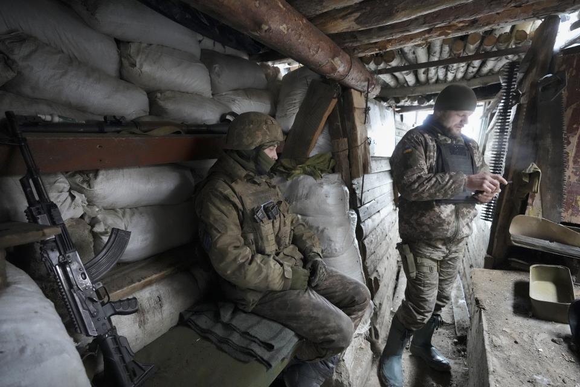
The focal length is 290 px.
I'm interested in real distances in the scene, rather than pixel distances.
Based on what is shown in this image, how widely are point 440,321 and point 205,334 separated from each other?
2.22 m

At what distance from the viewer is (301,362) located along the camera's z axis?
201cm

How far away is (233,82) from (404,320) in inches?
104

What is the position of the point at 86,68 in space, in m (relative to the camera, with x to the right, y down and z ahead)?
(-1.17, -0.72, 1.63)

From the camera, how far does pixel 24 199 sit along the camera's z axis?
1.25m

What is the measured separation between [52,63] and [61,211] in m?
0.77

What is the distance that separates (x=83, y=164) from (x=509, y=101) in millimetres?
3824

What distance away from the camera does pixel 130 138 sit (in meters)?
1.56

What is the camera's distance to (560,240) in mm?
2350

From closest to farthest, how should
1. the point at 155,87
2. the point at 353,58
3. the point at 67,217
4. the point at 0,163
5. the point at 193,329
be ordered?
the point at 0,163
the point at 67,217
the point at 193,329
the point at 155,87
the point at 353,58

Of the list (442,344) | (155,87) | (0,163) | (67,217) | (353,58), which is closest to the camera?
(0,163)

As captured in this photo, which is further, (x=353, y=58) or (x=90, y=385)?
(x=353, y=58)

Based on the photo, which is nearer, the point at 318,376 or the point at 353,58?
the point at 318,376

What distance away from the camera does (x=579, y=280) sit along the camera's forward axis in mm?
2375

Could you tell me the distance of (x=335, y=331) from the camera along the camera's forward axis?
5.79 ft

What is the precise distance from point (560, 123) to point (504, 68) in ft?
3.57

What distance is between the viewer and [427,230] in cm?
229

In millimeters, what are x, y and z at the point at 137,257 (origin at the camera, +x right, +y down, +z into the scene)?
(-917, 383, 1720)

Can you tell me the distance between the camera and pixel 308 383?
1.99m

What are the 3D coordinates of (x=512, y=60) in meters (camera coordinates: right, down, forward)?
(2.37, -1.41, 3.04)

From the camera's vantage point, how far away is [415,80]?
384 cm

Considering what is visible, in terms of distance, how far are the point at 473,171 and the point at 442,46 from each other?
4.55 feet
